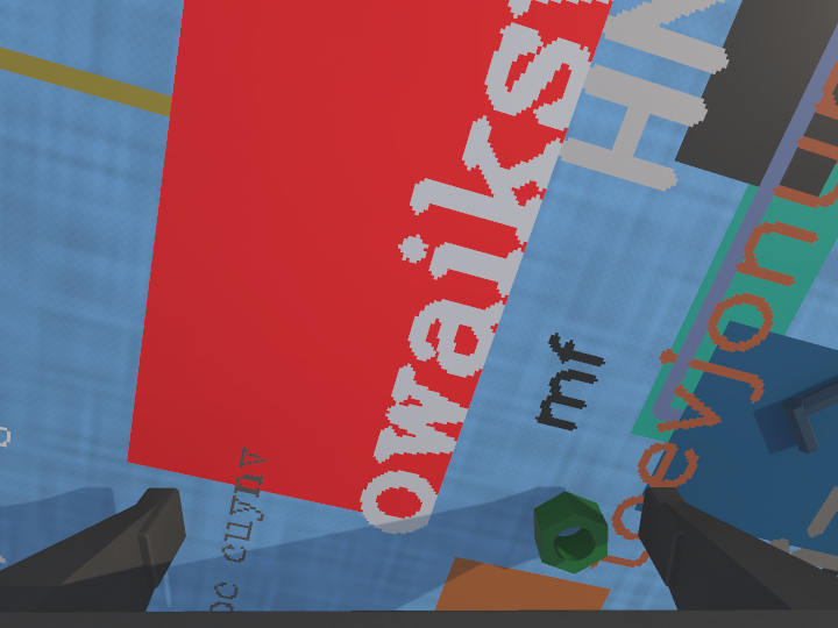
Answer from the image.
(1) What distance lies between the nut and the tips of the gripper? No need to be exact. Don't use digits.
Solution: four centimetres
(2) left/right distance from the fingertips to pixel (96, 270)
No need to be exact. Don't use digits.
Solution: left: seven centimetres
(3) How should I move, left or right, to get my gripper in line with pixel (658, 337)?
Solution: right
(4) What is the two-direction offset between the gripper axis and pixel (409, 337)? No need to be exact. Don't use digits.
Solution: left: zero centimetres / up: four centimetres
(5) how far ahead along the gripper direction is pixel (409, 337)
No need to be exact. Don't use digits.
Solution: one centimetre
